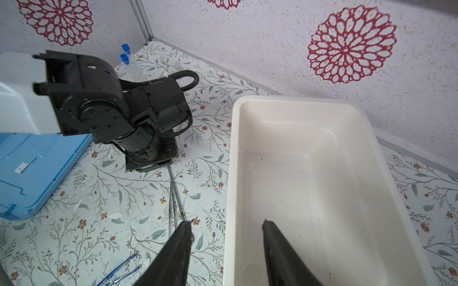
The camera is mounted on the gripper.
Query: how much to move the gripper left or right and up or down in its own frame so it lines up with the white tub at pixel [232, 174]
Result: 0.4 in to the right, then 2.4 in down
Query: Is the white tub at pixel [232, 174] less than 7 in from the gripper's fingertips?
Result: yes
